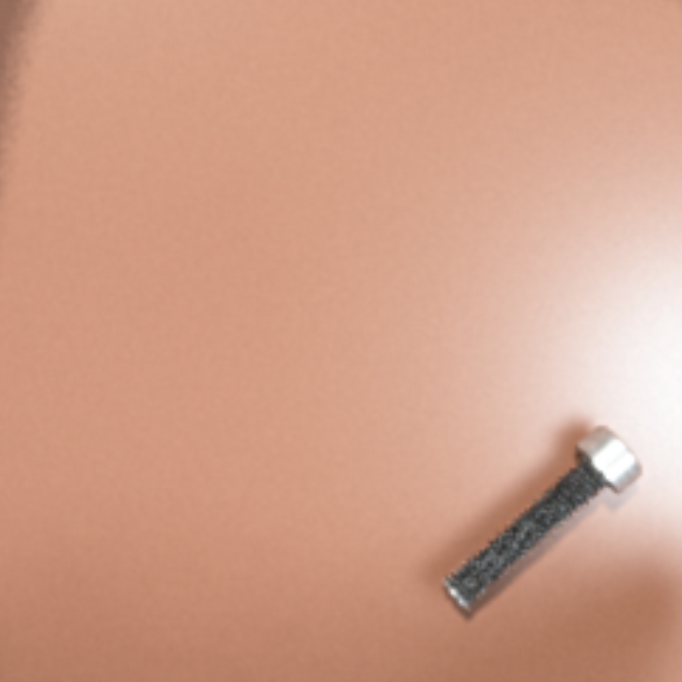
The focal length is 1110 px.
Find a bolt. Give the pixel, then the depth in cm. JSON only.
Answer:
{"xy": [542, 514], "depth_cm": 15.1}

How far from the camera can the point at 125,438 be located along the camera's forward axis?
0.153 meters

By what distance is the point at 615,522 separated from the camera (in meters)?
0.159

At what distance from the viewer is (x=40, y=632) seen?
0.505 feet

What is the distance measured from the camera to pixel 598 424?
0.158 meters

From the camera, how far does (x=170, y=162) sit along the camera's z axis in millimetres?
150

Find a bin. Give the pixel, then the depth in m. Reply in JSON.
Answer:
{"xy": [350, 257], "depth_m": 0.153}
